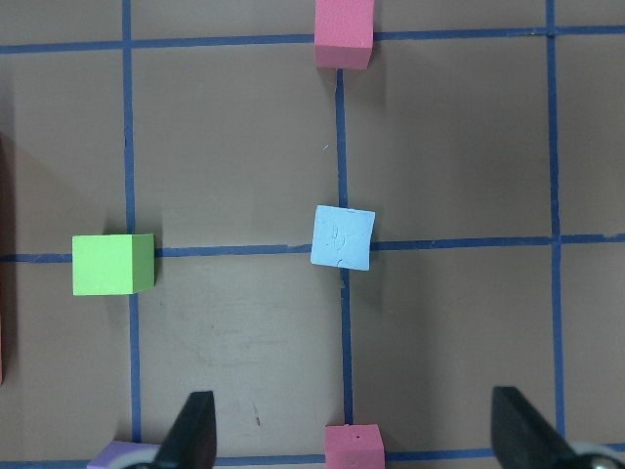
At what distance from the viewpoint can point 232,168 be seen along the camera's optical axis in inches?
20.37

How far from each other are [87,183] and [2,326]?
19.1cm

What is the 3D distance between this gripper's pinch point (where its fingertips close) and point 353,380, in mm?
372

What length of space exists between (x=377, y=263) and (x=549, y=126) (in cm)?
25.1

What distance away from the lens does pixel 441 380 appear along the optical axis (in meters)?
0.515

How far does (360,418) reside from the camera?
515mm

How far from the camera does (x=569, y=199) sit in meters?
0.515

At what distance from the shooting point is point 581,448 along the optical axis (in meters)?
0.514

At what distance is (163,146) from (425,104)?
0.302 metres

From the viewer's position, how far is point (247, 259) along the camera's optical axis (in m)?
0.517

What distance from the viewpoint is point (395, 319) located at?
20.30 inches

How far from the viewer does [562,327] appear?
1.688ft

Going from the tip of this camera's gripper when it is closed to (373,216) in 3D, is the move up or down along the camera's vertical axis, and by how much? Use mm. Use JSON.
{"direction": "up", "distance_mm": 78}

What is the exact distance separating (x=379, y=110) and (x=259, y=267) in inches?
8.86

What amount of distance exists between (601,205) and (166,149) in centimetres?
50.0

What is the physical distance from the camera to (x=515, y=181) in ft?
1.692

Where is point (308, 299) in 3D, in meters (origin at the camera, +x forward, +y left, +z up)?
(0.516, 0.008, -0.072)

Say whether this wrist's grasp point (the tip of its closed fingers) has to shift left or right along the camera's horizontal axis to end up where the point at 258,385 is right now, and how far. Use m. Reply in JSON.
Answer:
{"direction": "left", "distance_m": 0.077}

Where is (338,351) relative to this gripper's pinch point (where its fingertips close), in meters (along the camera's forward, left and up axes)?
(0.355, -0.014, -0.073)

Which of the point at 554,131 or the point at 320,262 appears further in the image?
the point at 554,131

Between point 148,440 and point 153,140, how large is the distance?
0.342m

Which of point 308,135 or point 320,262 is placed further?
point 308,135

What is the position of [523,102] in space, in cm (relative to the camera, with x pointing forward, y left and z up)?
(51.6, -23.8, 15.3)

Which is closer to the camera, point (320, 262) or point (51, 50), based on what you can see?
point (320, 262)

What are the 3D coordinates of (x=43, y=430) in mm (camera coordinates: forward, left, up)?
(516, 311, -222)
